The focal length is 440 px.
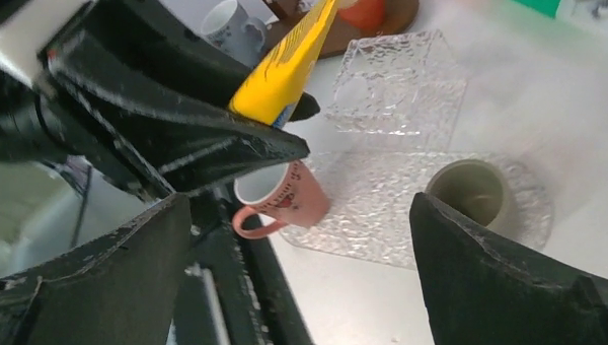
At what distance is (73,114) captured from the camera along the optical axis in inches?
8.07

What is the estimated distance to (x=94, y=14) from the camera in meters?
0.21

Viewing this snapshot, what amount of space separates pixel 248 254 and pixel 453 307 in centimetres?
43.1

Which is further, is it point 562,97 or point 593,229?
point 562,97

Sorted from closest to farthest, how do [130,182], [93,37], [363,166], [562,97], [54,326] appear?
[54,326], [93,37], [130,182], [562,97], [363,166]

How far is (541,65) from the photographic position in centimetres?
40.4

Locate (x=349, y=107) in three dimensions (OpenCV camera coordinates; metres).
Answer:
(0.043, -0.063, 0.420)

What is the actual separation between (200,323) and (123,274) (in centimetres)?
44.4

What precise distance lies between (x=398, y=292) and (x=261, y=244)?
0.19 metres

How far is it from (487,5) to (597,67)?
0.500 ft

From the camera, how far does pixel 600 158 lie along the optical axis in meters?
0.34

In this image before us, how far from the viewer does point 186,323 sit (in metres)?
0.52

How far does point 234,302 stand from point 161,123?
0.32 meters

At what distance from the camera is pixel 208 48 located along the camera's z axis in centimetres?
23.1

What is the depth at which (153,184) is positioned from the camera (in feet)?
0.77

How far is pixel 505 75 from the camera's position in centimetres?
42.3

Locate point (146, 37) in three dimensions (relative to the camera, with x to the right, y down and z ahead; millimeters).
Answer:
(-81, -69, 221)

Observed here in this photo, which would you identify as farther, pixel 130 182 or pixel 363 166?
pixel 363 166

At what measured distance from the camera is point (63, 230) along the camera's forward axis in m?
0.84

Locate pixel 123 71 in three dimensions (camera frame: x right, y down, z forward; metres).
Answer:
(-0.083, -0.046, 0.197)

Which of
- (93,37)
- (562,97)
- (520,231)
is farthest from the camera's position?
(562,97)

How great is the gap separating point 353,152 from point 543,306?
0.43 meters
